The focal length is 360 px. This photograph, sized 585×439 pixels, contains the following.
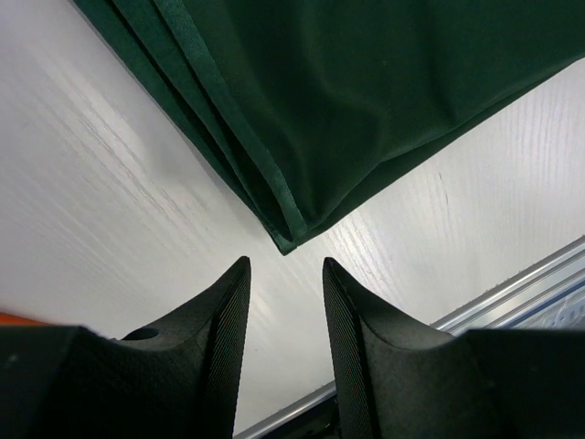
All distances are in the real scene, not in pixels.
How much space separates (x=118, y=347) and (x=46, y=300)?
168 millimetres

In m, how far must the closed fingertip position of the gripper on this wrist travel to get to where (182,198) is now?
0.059

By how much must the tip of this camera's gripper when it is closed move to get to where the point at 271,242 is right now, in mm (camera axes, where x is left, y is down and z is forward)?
(9, -7, 48)

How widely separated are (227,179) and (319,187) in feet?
0.140

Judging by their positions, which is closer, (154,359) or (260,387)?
(154,359)

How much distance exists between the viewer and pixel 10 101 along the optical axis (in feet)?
0.412

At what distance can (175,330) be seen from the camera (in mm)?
74

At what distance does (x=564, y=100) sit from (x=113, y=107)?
24.0 cm

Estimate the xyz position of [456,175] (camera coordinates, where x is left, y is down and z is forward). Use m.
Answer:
(-0.097, -0.028, 0.212)

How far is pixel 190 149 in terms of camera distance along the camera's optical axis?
155mm

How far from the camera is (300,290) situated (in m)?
0.225

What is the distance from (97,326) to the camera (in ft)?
0.628

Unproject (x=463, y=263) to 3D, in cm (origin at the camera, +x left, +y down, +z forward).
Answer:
(-12.6, 3.1, 26.4)

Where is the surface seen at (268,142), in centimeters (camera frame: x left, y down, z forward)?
(1.1, -3.4, 15.5)

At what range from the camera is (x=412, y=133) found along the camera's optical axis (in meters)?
0.172

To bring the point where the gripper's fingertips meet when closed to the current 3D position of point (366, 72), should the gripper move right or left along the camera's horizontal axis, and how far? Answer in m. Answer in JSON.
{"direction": "right", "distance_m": 0.035}

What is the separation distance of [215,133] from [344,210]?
76mm

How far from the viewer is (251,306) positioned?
0.219 m

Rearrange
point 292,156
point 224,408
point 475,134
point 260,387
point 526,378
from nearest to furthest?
point 526,378
point 224,408
point 292,156
point 475,134
point 260,387

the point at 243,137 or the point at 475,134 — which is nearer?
the point at 243,137

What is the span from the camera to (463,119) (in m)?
0.177

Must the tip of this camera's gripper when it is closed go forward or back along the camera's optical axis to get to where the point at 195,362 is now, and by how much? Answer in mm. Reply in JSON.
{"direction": "back", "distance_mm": 89}

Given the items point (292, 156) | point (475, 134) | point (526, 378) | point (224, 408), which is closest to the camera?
point (526, 378)

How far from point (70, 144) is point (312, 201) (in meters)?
0.103

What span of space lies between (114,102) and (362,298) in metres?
0.116

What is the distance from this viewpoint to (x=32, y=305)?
0.172 m

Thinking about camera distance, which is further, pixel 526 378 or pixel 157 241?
pixel 157 241
